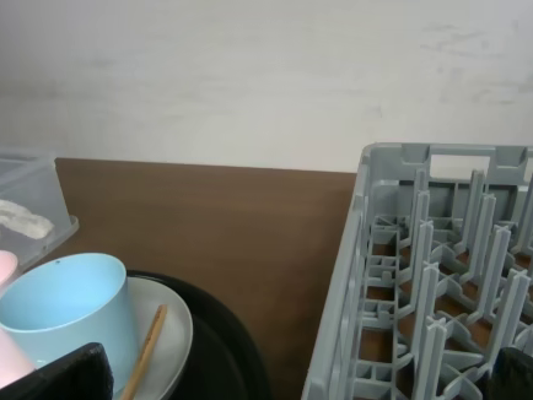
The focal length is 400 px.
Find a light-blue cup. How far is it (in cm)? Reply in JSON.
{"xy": [63, 307], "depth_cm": 27.9}
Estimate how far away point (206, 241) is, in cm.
47.5
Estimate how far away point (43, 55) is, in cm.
67.1
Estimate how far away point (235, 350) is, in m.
0.306
